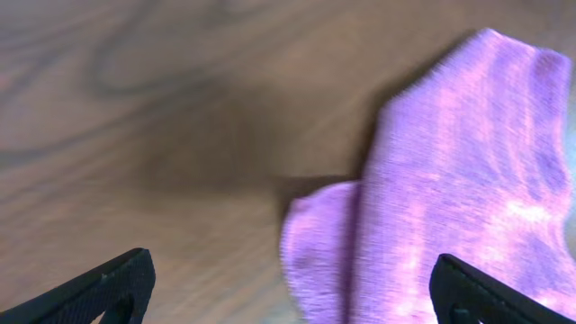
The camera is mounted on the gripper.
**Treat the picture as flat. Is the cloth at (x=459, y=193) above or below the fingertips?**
above

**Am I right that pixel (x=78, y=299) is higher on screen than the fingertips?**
no

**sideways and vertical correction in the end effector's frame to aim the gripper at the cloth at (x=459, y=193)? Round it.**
right by 12 cm, down by 3 cm

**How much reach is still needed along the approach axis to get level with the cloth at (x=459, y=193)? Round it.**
~10 cm

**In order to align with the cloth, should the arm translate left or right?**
right

